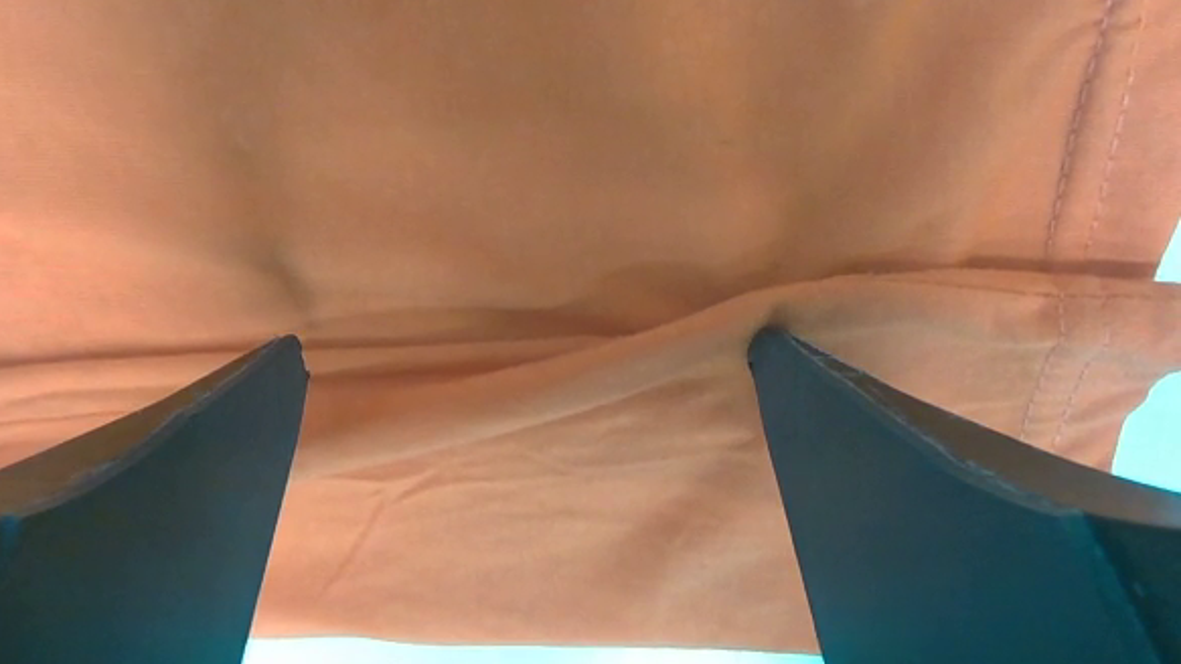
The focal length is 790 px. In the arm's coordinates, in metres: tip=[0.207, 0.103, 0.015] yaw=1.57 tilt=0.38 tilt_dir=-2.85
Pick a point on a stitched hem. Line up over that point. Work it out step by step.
Stitched hem: pixel (1100, 7)
Going straight down, the gripper lands at: (528, 351)
Error right in the image ≈ 0.081 m
Error up in the image ≈ 0.065 m
Image right, in the arm's axes = (cos(yaw), sin(yaw)) = (cos(1.57), sin(1.57)) = (0.001, 1.000)
Image up, in the arm's axes = (-sin(yaw), cos(yaw)) = (-1.000, 0.001)
Move = error right × image right + error up × image up = 0.081 × (0.001, 1.000) + 0.065 × (-1.000, 0.001) = (-0.065, 0.081) m
New position = tip + move = (0.207, 0.103) + (-0.065, 0.081) = (0.142, 0.184) m
Length of the move = √((-0.065)² + 0.081²) = 0.104 m
Lined up before moving (within 0.02 m)? 0.104 ≥ 0.02, so no
